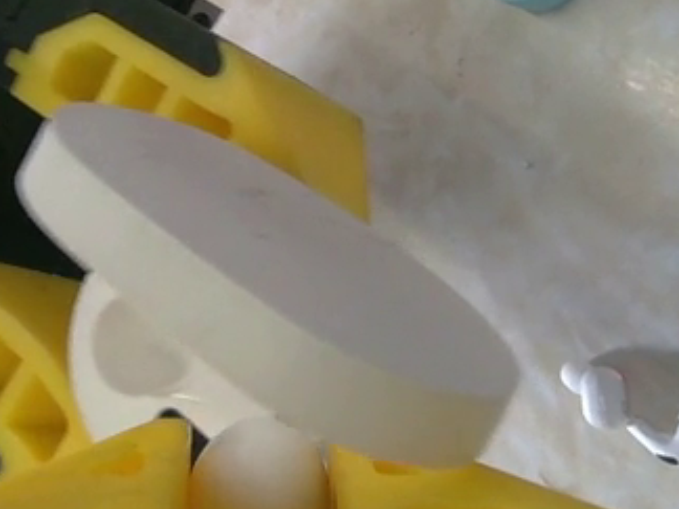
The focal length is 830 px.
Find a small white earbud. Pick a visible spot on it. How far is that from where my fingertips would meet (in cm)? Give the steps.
Where the fingertips would meet: at (259, 462), depth ~ 9.3 cm
Small white earbud: at (600, 388), depth ~ 29.4 cm
Forward = object depth - fingertip depth = 29.4 - 9.3 = 20.1 cm
Right of the fingertips ~ 12.4 cm
Down from the fingertips ~ 5.0 cm
Distance = sqrt(forward**2 + right**2 + down**2) = sqrt(20.1**2 + 12.4**2 + 5.0**2) = 24.1 cm
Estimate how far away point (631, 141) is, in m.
0.308
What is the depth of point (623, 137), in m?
0.310
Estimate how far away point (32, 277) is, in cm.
14.9
